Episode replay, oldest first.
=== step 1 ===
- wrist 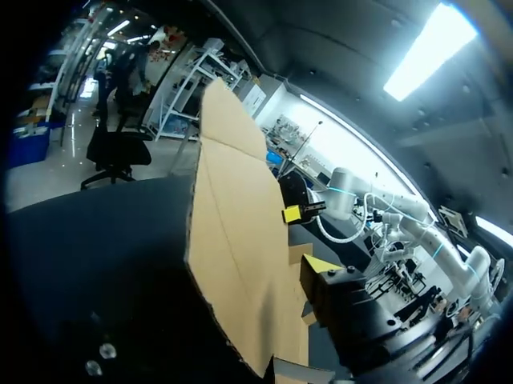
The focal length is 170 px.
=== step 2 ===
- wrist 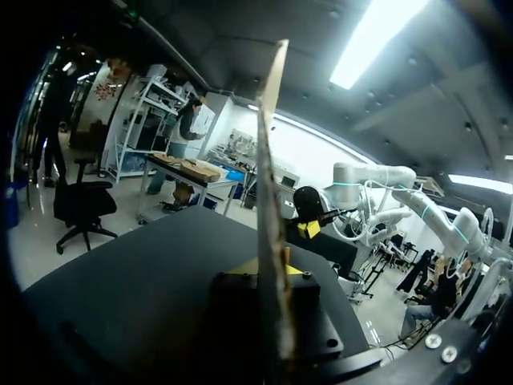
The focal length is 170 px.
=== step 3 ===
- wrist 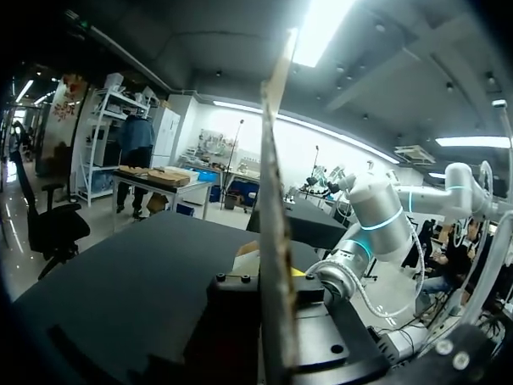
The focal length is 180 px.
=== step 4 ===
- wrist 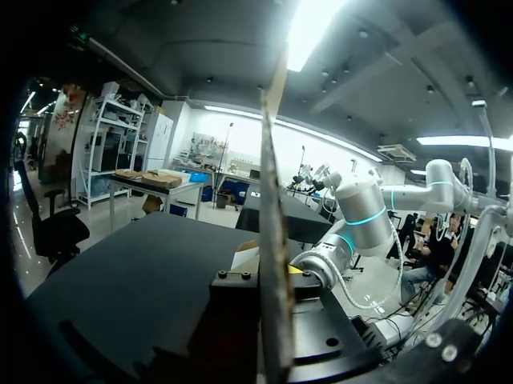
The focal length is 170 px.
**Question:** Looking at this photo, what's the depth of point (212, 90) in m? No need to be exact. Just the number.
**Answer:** 3.8

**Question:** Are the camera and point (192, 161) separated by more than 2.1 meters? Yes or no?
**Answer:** Yes

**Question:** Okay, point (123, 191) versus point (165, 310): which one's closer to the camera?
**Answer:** point (165, 310)

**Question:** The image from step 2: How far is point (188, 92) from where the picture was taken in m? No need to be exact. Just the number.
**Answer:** 2.7

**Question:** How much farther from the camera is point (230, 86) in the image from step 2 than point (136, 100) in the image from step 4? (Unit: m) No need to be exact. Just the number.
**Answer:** 1.9

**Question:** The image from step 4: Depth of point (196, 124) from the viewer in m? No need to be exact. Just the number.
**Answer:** 4.4

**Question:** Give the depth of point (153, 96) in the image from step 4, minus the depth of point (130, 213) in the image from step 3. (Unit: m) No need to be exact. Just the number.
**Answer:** 1.1

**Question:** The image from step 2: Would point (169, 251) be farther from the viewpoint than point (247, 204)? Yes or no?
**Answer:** No

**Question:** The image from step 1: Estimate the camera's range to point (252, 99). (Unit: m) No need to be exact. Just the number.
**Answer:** 3.6

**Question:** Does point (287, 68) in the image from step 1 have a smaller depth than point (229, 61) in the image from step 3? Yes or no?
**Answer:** No

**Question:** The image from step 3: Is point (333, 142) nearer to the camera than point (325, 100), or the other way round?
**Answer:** point (325, 100)

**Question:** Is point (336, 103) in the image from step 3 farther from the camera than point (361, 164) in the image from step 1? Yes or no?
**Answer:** No

